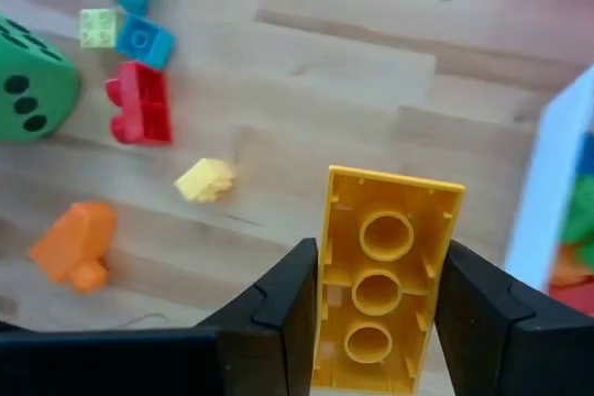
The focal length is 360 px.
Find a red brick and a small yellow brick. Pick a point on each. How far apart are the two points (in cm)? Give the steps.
Red brick: at (138, 102), depth: about 27.9 cm
Small yellow brick: at (206, 182), depth: about 27.5 cm
Gap in the image plane: about 8.4 cm
Depth gap = 27.9 - 27.5 = 0.4 cm
Distance = sqrt(gap in the image plane^2 + depth gap^2) = sqrt(8.4^2 + 0.4^2) = 8.4 cm
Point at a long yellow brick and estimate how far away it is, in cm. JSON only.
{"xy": [382, 274], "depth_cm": 8.8}
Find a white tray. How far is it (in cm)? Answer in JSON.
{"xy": [567, 165], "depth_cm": 20.4}
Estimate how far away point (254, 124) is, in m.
0.302
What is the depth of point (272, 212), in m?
0.302
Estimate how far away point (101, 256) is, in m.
0.318
